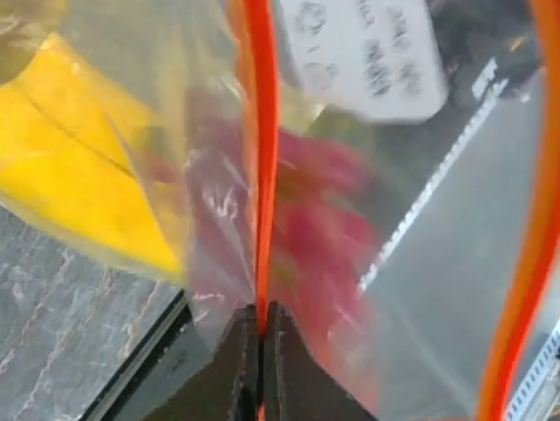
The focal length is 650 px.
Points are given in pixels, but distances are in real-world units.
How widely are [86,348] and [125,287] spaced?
0.042m

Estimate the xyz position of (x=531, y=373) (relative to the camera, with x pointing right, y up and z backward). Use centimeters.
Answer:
(30.0, -19.6, -77.2)

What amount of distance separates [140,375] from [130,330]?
0.109ft

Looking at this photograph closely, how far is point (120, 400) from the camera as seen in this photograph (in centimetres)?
40.0

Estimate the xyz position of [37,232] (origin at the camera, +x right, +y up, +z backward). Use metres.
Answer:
(-0.128, -0.012, -0.340)

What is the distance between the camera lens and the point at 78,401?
380 mm

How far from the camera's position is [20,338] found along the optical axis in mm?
347

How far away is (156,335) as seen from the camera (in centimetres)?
40.7

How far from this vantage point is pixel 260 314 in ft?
0.441

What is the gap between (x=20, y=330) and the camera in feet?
1.135

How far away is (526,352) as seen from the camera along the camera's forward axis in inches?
29.60

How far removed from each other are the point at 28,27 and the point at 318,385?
0.135m

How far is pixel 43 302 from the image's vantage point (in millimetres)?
352
